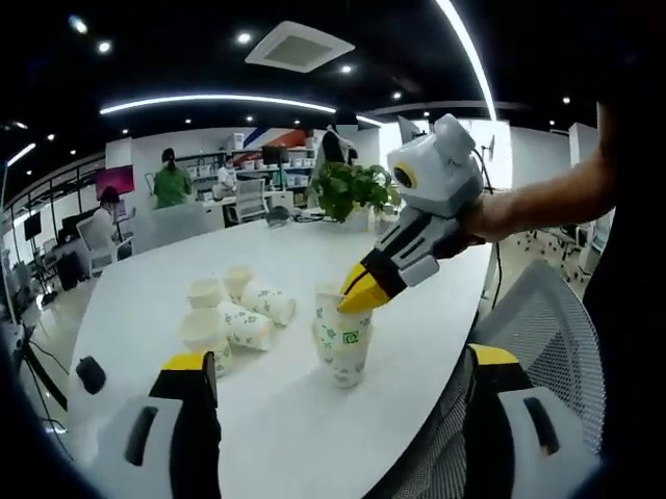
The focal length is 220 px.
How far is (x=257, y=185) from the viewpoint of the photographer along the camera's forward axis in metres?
3.004

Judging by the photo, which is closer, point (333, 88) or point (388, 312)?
point (388, 312)

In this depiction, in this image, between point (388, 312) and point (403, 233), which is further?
point (388, 312)

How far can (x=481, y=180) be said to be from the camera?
163 mm

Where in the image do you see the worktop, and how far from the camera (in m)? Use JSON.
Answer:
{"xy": [260, 416], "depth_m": 0.196}

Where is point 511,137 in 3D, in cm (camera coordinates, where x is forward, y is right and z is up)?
(355.4, 421.9, 270.9)

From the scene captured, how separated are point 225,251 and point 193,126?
17.373ft

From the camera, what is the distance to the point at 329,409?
21.3 cm

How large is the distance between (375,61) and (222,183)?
3.524m

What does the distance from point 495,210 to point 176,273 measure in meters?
0.798

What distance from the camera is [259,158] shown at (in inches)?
210.52

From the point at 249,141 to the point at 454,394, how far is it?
6.445 meters

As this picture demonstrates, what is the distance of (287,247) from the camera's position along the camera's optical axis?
0.782 m

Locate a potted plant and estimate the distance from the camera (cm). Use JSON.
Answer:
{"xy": [351, 188], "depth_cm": 83.2}

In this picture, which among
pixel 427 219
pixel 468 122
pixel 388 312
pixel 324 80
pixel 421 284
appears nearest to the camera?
pixel 427 219

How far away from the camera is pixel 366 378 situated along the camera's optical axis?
258 millimetres

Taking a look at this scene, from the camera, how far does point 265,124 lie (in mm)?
5279

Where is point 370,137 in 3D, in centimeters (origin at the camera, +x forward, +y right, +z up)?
(596.0, 99.2, 334.9)

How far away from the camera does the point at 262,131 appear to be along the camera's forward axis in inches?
212.28
